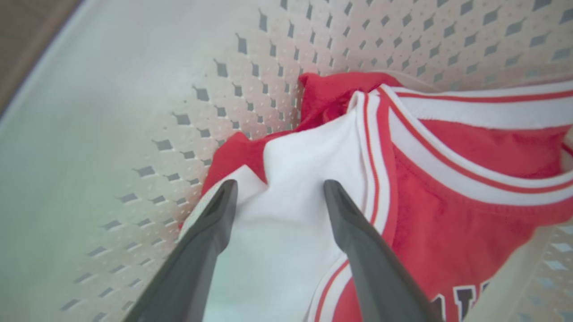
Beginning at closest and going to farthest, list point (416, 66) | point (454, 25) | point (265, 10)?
point (265, 10) < point (454, 25) < point (416, 66)

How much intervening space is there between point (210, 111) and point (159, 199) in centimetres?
5.1

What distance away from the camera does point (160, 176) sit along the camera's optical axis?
0.329 feet

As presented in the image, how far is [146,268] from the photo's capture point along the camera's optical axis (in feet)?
0.399

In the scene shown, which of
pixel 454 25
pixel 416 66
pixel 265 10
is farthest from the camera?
pixel 416 66

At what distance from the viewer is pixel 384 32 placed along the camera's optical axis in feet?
0.411

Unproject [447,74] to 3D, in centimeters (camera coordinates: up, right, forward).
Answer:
(5.1, 10.2, 13.3)

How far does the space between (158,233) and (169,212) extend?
0.014 meters

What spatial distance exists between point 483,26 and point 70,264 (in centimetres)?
21.3

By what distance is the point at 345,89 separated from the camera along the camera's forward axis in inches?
5.04

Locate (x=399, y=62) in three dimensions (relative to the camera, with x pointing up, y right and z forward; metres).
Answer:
(0.062, 0.075, 0.142)

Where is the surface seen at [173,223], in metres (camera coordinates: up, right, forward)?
(-0.039, -0.065, 0.126)

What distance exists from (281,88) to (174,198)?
87mm

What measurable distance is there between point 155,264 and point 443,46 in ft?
0.694

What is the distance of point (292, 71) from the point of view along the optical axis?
0.418ft

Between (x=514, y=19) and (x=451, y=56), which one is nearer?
(x=514, y=19)

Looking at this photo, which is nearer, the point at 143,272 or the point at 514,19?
the point at 514,19

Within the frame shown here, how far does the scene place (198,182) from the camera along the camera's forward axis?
0.126 metres

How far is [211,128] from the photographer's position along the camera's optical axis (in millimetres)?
110

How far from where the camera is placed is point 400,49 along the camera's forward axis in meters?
0.134

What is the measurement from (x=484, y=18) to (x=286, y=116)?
0.385 ft

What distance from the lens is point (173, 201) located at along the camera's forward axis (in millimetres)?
117

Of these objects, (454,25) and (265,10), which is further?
(454,25)
